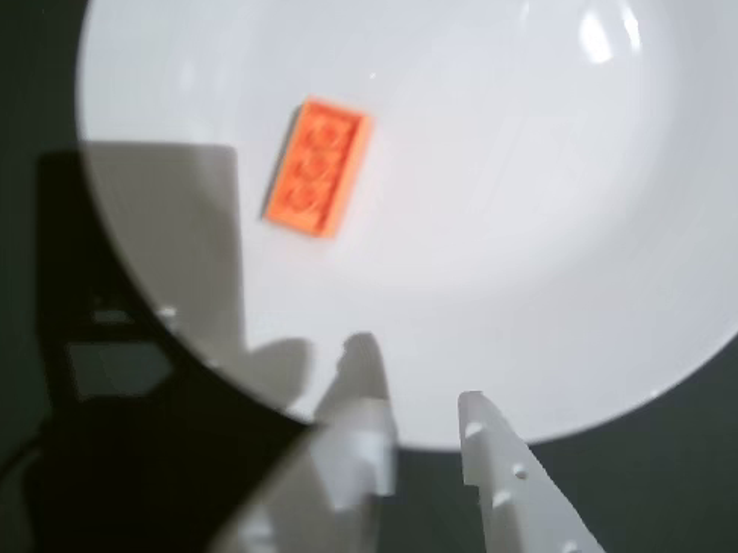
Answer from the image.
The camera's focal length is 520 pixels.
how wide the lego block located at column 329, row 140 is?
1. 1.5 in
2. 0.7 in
2
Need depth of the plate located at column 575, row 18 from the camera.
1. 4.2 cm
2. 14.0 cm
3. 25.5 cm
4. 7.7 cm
2
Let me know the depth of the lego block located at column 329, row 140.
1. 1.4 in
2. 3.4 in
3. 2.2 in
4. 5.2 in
4
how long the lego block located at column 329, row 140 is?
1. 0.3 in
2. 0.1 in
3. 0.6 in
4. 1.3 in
4
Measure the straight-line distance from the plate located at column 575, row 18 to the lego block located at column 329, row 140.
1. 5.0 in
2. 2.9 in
2
